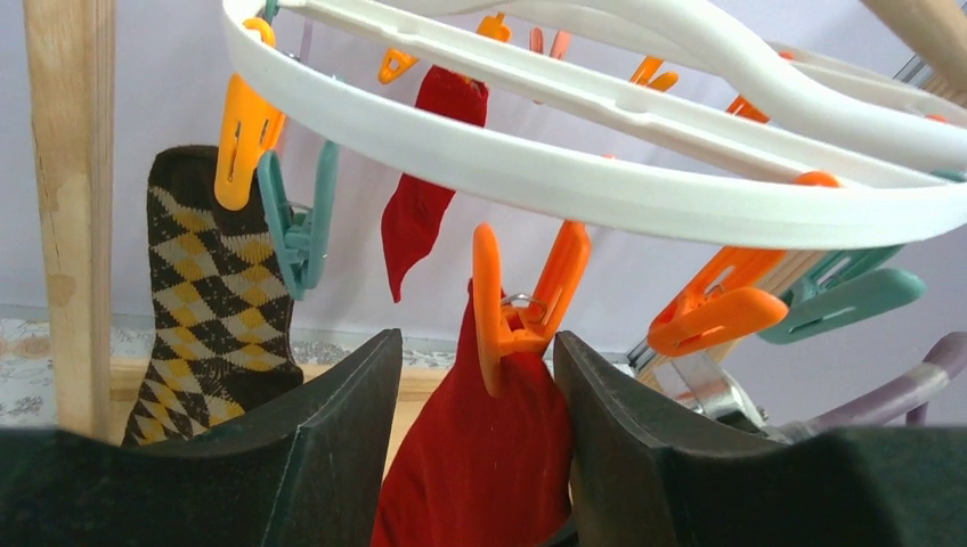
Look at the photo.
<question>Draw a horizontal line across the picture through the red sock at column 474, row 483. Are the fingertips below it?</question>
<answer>no</answer>
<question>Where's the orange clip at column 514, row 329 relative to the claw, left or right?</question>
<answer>right</answer>
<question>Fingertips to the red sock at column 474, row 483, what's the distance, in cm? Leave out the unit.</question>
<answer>4.3</answer>
